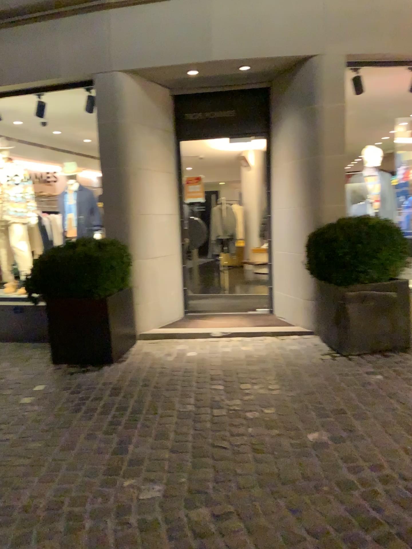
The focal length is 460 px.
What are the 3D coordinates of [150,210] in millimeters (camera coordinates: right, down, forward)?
(-595, -632, 4934)

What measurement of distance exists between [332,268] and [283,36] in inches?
87.0

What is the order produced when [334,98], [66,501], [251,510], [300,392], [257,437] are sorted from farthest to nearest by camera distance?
[334,98] > [300,392] > [257,437] > [66,501] > [251,510]

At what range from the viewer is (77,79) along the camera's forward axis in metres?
4.54

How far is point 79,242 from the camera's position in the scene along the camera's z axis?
415cm

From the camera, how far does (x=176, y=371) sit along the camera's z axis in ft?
12.1

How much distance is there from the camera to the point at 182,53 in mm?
4266

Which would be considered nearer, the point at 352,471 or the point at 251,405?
the point at 352,471

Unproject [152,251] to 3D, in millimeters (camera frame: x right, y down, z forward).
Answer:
(-573, -191, 4945)

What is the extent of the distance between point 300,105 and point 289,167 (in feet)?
1.94

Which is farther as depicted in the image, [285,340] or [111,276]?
[285,340]

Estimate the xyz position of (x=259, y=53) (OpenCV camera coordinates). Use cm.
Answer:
(50, -199, 421)

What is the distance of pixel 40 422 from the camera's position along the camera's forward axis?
2908 mm

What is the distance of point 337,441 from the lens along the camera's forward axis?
8.02 feet

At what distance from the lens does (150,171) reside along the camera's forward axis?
16.3ft

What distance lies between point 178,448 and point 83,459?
1.66 feet

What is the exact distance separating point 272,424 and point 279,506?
2.44 feet

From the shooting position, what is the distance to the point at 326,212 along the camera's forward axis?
4.37 metres

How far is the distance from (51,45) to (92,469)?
4.02m

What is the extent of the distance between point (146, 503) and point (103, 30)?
163 inches

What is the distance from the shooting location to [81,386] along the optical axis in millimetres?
3490

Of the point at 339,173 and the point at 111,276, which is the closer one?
the point at 111,276

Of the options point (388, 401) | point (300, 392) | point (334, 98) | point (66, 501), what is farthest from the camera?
point (334, 98)
